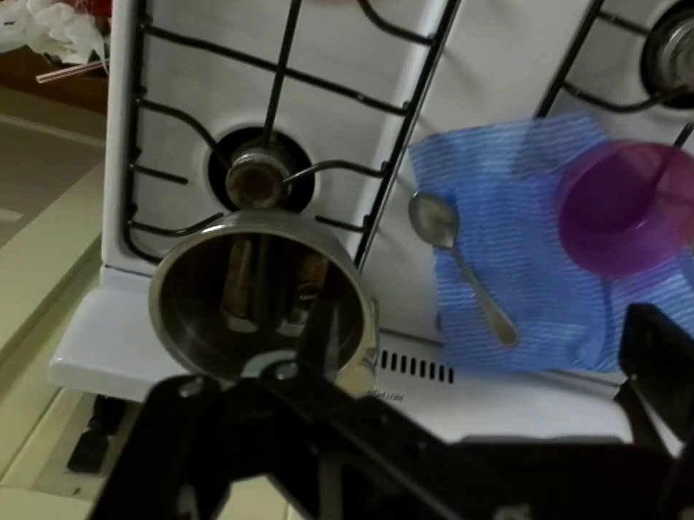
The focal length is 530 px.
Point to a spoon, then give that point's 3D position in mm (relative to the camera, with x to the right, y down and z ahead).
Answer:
[478,284], at (128, 24, 508)

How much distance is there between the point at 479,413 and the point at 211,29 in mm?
437

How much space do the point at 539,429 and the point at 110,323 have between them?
44.9 cm

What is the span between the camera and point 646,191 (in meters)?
0.454

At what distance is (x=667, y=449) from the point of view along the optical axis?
0.597 meters

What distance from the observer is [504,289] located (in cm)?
50.5

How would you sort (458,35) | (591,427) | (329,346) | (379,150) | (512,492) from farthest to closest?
(591,427) → (379,150) → (458,35) → (329,346) → (512,492)

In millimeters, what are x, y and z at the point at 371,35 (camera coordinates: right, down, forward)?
(20, -180, 425)

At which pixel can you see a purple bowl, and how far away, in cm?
(634,209), 46.2 cm

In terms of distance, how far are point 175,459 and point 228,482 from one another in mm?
29

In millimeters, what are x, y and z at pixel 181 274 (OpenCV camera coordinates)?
(-132, 12, 432)

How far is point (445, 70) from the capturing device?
436 millimetres

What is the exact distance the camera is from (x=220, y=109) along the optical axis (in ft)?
1.532

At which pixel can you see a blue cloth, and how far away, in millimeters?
(510,288), 503 millimeters

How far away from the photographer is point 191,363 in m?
0.455

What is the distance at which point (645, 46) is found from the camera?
43.1 cm

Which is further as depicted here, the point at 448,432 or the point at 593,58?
the point at 448,432

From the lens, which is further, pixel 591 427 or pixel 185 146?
pixel 591 427

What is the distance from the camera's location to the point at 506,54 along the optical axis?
0.427 metres

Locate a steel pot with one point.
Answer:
(163, 295)

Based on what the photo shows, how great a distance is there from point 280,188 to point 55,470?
0.329 meters
